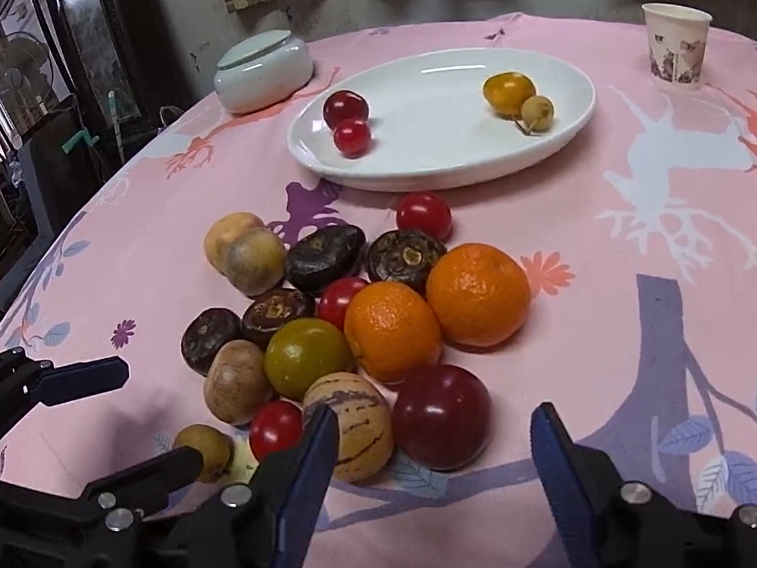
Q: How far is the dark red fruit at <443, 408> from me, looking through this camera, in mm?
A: It's about 145 mm away.
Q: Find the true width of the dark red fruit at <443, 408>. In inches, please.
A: My estimate is 1.4 in.
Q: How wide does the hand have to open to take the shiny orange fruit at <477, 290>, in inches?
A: Best guess: 1.7 in.
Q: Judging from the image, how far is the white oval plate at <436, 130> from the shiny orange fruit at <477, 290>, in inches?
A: That's roughly 8.3 in.
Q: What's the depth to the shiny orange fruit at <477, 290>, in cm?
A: That's 17.3 cm.
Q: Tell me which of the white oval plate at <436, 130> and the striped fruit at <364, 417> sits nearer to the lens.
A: The nearer one is the striped fruit.
